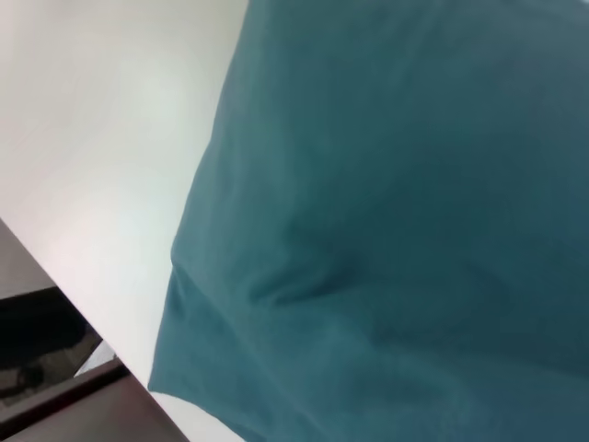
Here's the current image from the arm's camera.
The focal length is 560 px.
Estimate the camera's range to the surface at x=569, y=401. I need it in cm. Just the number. 18.8
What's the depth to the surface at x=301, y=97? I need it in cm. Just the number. 20.8
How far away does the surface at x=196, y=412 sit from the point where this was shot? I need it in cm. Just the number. 30.7
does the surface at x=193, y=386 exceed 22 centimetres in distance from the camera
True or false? true
